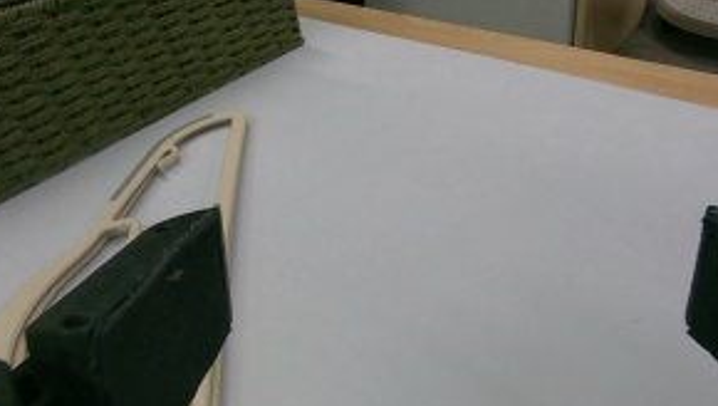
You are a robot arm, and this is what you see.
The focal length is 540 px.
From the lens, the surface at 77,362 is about 0.06 meters away.
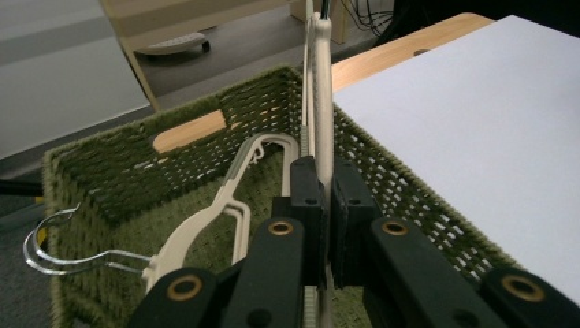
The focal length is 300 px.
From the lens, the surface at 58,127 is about 1.19 meters away.
